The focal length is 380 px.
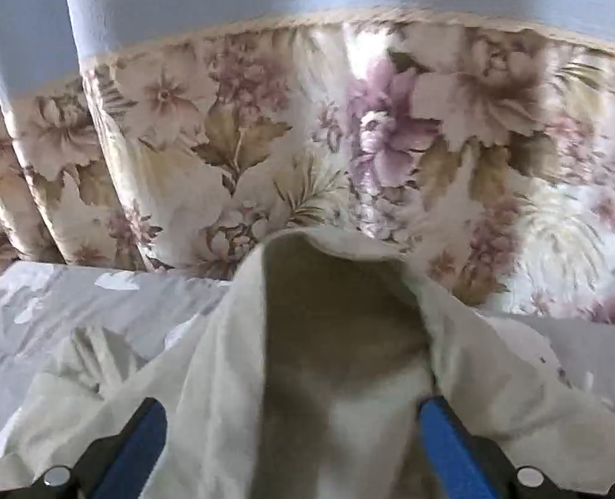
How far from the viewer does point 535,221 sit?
0.361 meters

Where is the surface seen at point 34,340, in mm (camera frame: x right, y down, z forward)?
(-311, 94, 337)

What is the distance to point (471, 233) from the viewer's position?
38.6 centimetres

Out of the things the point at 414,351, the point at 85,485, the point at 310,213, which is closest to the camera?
the point at 85,485

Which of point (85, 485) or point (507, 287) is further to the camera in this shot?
point (507, 287)

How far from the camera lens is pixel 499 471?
69 mm

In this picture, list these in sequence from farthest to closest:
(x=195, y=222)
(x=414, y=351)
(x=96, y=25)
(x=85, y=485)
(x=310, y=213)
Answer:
(x=310, y=213) > (x=195, y=222) > (x=96, y=25) > (x=414, y=351) > (x=85, y=485)

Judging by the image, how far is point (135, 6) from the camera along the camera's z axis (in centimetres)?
26.1

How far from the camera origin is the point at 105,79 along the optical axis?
0.287m

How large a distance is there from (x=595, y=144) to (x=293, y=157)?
31.9cm

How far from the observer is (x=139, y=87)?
30.1 cm

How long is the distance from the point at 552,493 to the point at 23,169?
0.566 meters

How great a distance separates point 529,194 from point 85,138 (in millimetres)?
548

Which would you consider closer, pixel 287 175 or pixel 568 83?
pixel 568 83

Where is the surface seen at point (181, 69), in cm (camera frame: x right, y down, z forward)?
(-11.5, -17.3, 31.4)

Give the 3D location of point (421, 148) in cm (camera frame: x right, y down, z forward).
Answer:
(9.7, -8.7, 30.3)

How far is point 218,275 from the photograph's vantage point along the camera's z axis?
0.434m

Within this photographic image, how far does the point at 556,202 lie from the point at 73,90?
0.586 metres

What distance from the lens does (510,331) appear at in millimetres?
285

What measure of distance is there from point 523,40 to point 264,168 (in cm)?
30.5

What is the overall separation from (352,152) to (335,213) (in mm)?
107

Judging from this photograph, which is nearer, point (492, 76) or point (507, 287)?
point (492, 76)

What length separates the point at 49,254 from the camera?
520mm
